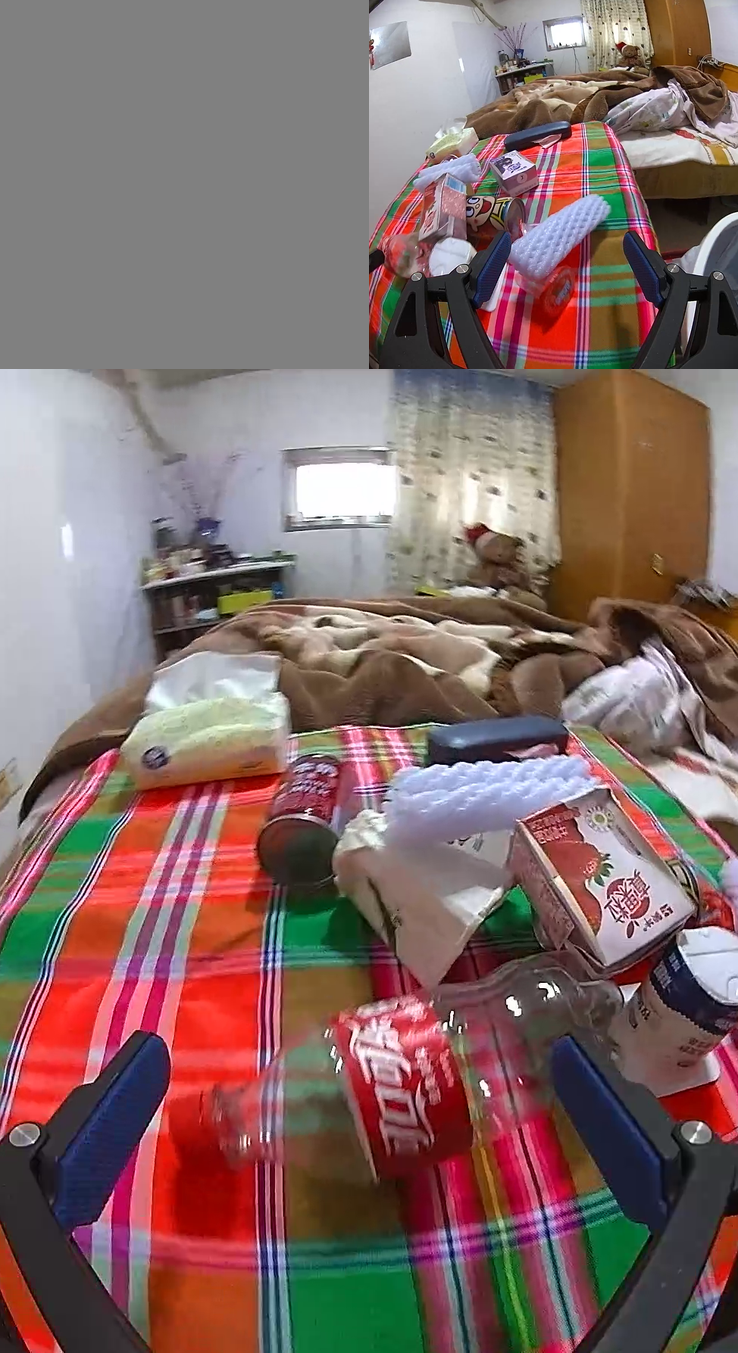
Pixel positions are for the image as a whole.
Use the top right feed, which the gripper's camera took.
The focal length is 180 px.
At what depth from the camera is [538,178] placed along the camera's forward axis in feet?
0.82

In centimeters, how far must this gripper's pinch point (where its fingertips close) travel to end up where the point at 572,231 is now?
1.1

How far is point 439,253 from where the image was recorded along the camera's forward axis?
119mm

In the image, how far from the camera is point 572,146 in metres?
0.33

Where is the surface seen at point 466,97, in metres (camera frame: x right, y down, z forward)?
(-0.906, -0.887, 1.478)

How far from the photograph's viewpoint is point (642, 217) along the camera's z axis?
17.8cm

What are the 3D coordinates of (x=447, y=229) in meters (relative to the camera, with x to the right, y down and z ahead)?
(-0.099, 0.041, 0.137)

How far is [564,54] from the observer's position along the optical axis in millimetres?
1972

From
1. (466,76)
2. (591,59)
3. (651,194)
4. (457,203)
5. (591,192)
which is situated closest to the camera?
(457,203)

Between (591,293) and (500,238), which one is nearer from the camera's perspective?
(500,238)

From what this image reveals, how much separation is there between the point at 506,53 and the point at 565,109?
2273mm

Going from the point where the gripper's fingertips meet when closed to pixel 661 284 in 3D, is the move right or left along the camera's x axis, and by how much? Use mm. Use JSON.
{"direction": "right", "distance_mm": 40}

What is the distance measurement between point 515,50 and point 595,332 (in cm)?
281.8

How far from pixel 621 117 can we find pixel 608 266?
48.6 cm

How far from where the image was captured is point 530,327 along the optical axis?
11.3 cm

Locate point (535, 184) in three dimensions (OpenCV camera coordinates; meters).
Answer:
(-0.026, 0.000, 0.252)

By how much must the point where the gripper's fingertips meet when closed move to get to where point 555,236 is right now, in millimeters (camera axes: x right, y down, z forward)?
(-8, 0, 1)

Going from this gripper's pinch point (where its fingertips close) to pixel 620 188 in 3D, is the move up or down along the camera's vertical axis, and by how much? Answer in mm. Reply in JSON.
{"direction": "up", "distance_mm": 34}

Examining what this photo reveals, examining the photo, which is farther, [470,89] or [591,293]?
[470,89]

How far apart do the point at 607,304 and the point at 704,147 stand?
61.1 centimetres

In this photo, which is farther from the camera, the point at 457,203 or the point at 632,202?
the point at 632,202

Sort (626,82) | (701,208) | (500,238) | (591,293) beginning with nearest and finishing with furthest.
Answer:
(500,238) → (591,293) → (701,208) → (626,82)

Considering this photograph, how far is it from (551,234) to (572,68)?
2586 mm

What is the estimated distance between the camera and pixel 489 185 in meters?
0.28

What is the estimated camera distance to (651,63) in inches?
66.79

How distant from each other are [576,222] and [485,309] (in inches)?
4.97

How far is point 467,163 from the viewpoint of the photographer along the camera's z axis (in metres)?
0.19
